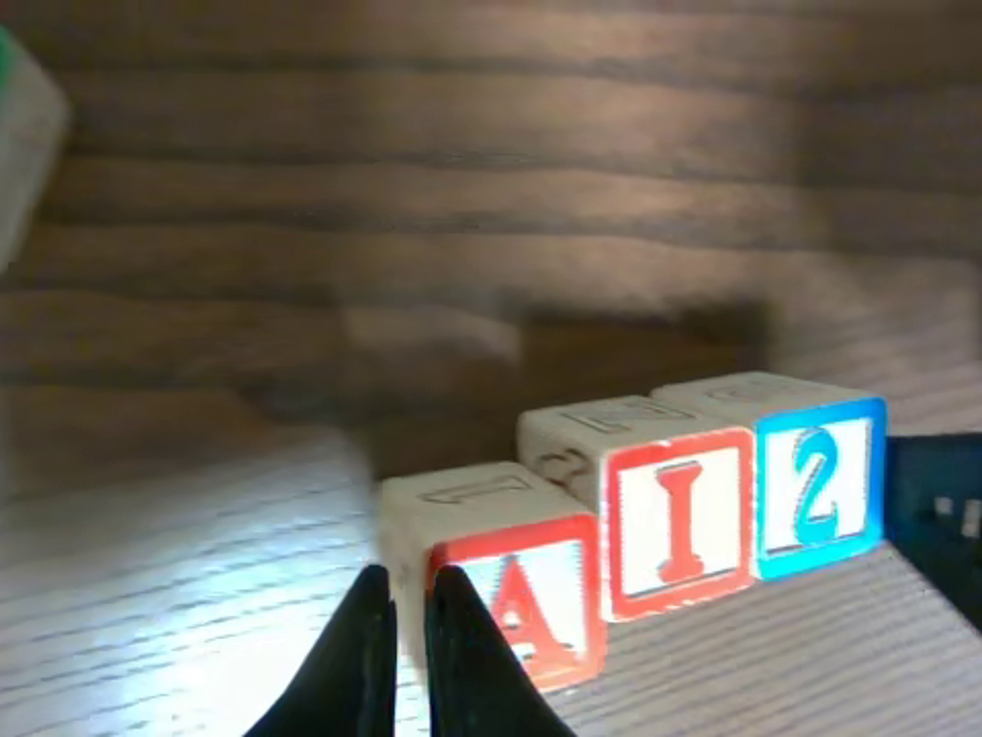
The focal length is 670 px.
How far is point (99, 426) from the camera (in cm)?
10.9
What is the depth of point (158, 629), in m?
0.12
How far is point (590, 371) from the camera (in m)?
0.14
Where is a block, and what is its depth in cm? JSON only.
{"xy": [817, 422], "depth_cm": 11.5}
